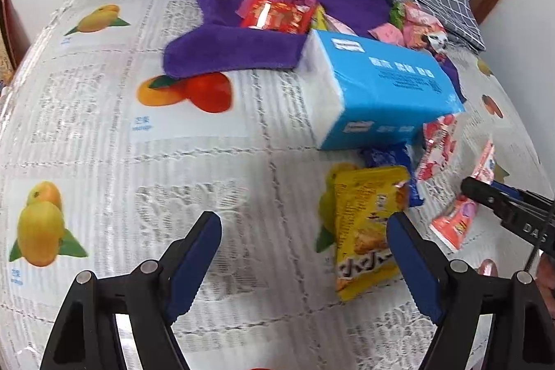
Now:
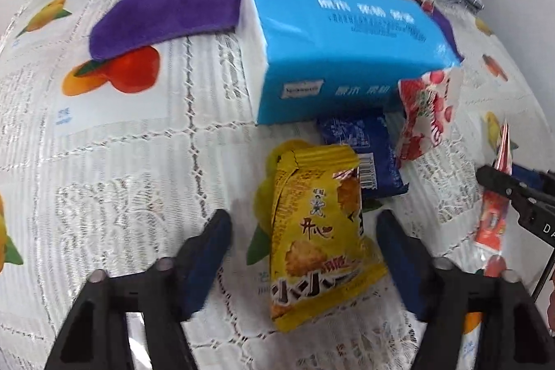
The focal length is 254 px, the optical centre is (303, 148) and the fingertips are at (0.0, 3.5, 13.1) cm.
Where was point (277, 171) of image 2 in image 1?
[336, 185]
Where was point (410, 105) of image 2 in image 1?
[429, 141]
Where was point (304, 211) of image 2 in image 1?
[371, 208]
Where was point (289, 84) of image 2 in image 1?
[351, 122]
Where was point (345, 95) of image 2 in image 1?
[384, 132]
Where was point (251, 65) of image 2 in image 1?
[320, 104]
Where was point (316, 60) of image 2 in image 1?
[375, 108]
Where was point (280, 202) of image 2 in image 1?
[347, 205]
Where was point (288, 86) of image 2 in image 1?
[350, 123]
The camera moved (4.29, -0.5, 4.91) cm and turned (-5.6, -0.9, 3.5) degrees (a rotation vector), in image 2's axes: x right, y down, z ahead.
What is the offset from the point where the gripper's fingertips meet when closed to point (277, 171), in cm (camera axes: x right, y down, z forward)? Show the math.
In image 1: (336, 185)
Lens distortion: small
Without the rotation = (336, 185) rotated by (5.6, 0.9, -3.5) degrees = (341, 158)
Disparity in x = 341 - 277 = 64 px
Pixels from centre = 341 - 303 = 38 px
Depth = (focal length × move right - pixels from centre × move ahead) / disparity = (254 × 4.29 - 38 × 4.91) / 64 = (1089.66 - 186.58) / 64 = 903.08 / 64 = 14.1 cm
Right of the camera = (x - centre x) × depth / focal length = (277 - 303) × 14.1 / 254 = -1.4 cm
Down from the camera = (y - centre y) × depth / focal length = (171 - 148) × 14.1 / 254 = 1.3 cm
Offset = (right, down, depth) - fingertips = (-1.4, 1.3, 14.1) - (0.0, 3.5, 13.1) = (-1.4, -2.2, 1.0) cm
Between the fingers? no
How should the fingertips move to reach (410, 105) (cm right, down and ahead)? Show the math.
In image 1: (429, 141)
Lens distortion: too large to triangulate
Estimated depth ≈ 14.2 cm
Right of the camera ≈ 6.4 cm
Down from the camera ≈ -2.6 cm
Offset = (right, down, depth) - fingertips = (6.4, -2.6, 14.2) - (0.0, 3.5, 13.1) = (6.4, -6.1, 1.1) cm
Between the fingers? no
